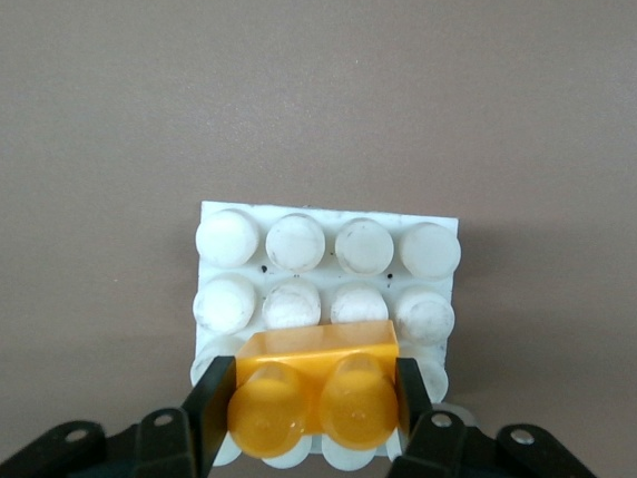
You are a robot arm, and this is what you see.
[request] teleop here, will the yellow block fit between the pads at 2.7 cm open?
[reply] No
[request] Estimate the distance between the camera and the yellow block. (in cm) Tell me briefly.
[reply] I'd estimate 15.3 cm.
